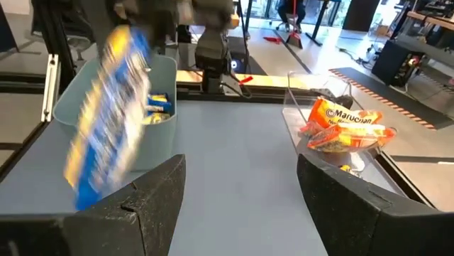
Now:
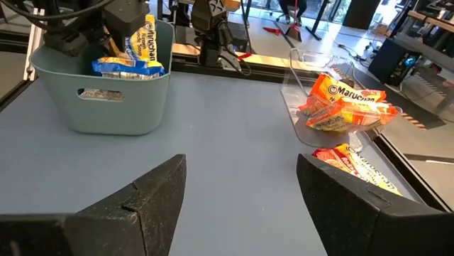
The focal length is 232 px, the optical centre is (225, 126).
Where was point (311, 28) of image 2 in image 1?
[311, 34]
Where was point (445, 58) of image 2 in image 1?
[448, 56]
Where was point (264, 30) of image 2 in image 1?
[264, 39]
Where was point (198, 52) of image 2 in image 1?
[200, 79]
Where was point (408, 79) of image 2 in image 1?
[414, 79]
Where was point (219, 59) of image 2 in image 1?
[221, 86]
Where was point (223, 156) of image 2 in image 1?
[229, 185]
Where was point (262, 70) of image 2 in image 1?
[263, 92]
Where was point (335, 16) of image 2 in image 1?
[334, 19]
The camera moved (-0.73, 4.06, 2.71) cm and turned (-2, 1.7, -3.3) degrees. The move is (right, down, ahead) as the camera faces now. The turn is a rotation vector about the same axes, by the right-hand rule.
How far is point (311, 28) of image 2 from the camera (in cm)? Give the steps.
Same point in image 1: (311, 34)
Lens distortion: small
With the camera's turn undone = (311, 34) rotated by (2, -1.7, 3.3) degrees = (310, 31)
Shift in y = 31 - 28 = 3 px, too small to triangulate
Depth ~ 425.5 cm
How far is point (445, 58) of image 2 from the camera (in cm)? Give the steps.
Same point in image 1: (448, 56)
Lens distortion: small
With the camera's turn undone = (448, 56) rotated by (2, -1.7, 3.3) degrees = (441, 62)
Shift in x = 441 - 445 = -4 px, too small to triangulate
Depth ~ 266.9 cm
